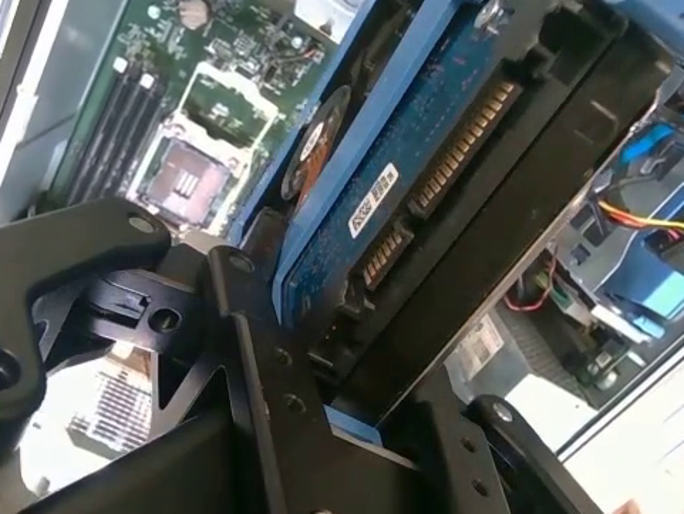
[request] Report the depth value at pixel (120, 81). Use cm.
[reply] Close to 41.6 centimetres.
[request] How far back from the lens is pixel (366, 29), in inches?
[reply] Depth: 6.5 inches.
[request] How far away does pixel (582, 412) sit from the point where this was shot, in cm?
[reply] The camera is 38.6 centimetres from pixel (582, 412).
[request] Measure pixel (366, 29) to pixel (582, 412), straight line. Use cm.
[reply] Best guess: 31.8 centimetres.
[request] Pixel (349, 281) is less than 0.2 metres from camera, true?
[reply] yep
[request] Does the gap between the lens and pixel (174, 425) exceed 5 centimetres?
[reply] yep
